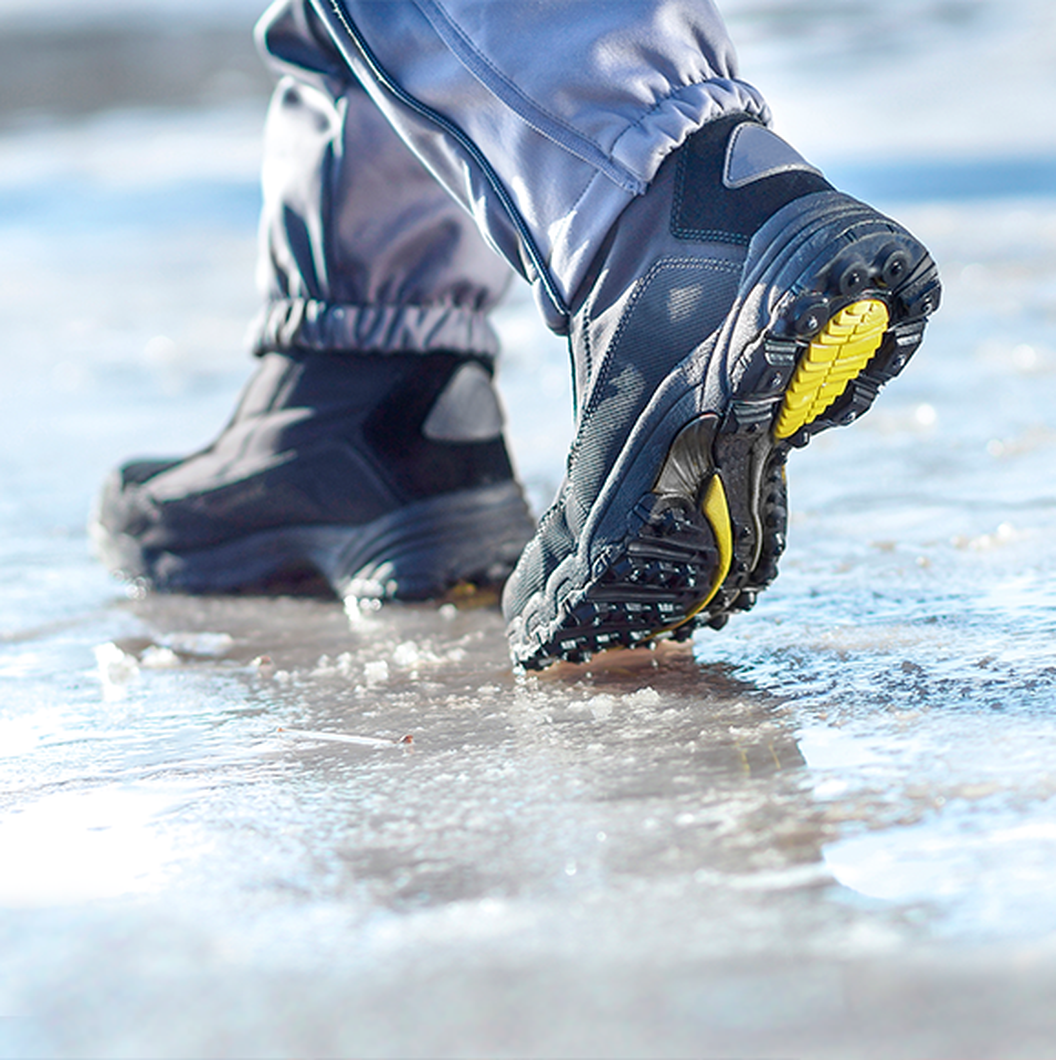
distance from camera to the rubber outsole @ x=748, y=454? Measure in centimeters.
It's 106.5 cm away.
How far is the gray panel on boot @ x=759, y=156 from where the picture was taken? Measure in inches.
That's 41.2 in.
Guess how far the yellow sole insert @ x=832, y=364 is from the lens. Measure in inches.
The camera is 40.6 in from the yellow sole insert @ x=832, y=364.
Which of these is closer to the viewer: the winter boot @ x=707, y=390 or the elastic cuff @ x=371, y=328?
Going with the winter boot.
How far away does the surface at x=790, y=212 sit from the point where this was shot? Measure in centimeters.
About 102.3 cm.
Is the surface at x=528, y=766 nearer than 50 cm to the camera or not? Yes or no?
no
